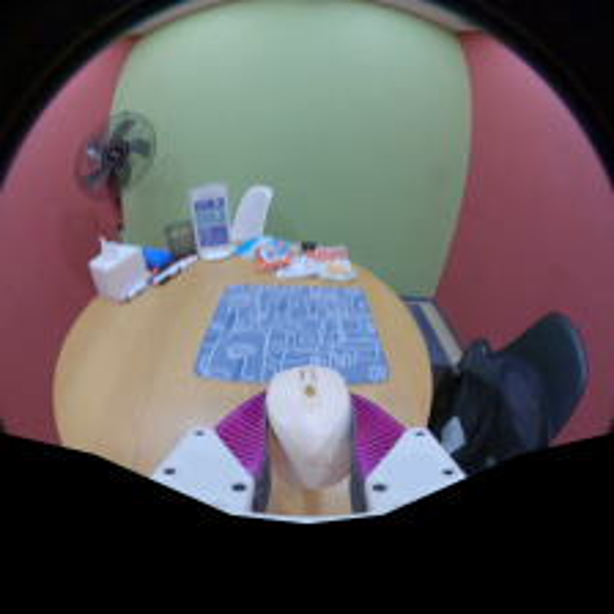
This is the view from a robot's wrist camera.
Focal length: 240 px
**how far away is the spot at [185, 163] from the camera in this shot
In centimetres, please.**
Approximately 106 centimetres.

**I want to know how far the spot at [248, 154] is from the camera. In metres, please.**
I'd estimate 1.09 metres.

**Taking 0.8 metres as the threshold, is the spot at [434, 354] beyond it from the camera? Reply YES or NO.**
YES

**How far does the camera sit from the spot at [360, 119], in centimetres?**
That's 99 centimetres.

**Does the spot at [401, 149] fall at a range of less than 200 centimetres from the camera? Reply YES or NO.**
YES

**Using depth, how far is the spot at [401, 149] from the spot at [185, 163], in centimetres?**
Straight line: 126 centimetres.

